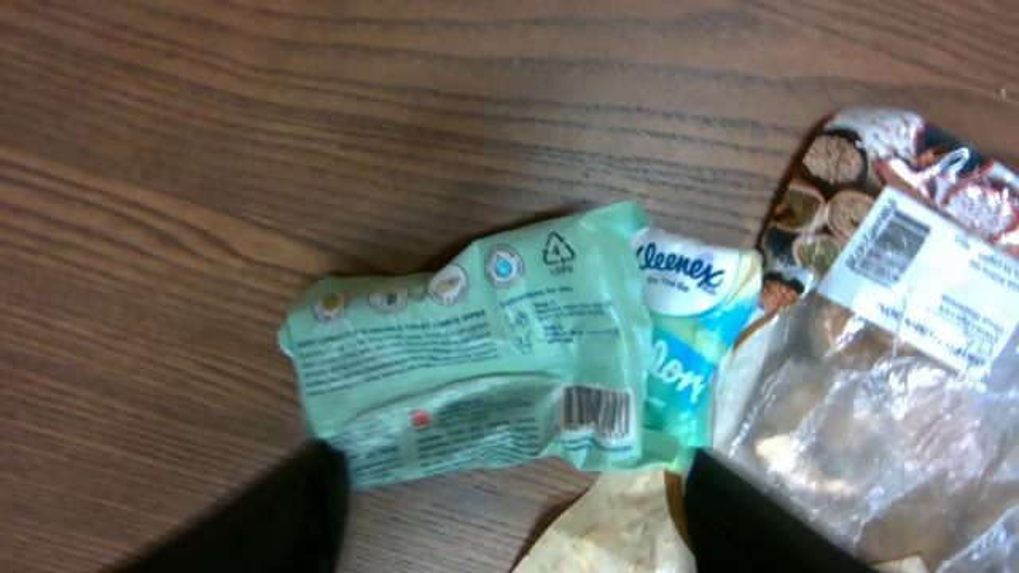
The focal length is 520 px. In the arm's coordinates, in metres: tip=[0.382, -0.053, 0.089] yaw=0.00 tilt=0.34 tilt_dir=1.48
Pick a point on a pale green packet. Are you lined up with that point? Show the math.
Pale green packet: pixel (472, 365)
Where the gripper would land: (502, 374)
Gap right in the image ≈ -0.010 m
Gap up in the image ≈ 0.003 m
Image right, in the arm's axes = (cos(yaw), sin(yaw)) = (cos(0.00), sin(0.00)) = (1.000, 0.000)
Image up, in the arm's axes = (-sin(yaw), cos(yaw)) = (0.000, 1.000)
Move = gap right × image right + gap up × image up = -0.010 × (1.000, 0.000) + 0.003 × (0.000, 1.000) = (-0.010, 0.003) m
New position = tip + move = (0.382, -0.053) + (-0.010, 0.003) = (0.372, -0.050) m
Length of the move = √((-0.010)² + 0.003²) = 0.010 m
Lined up (within 0.02 m)? 0.010 < 0.02, so yes
